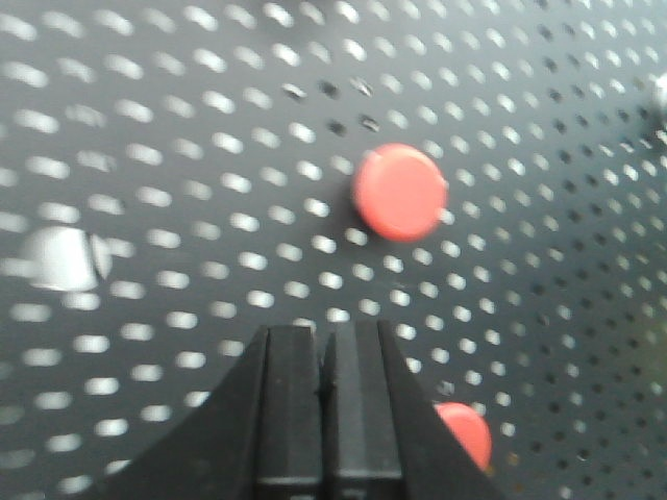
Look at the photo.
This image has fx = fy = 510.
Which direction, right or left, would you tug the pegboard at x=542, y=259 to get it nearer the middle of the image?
left
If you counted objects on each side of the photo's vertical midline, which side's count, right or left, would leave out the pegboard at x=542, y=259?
left
